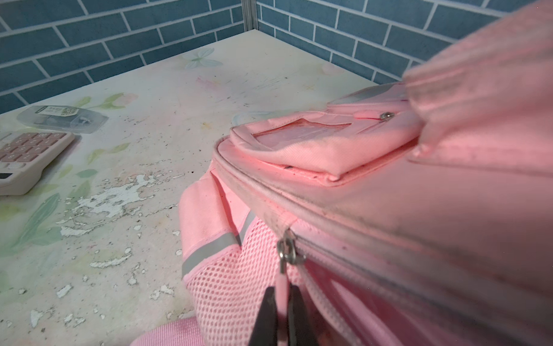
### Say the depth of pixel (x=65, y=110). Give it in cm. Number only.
35.8

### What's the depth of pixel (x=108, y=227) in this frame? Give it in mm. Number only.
242

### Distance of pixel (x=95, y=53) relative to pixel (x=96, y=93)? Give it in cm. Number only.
12.3

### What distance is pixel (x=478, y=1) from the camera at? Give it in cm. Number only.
30.2

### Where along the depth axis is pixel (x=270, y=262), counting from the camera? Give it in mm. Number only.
113

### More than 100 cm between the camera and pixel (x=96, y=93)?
no

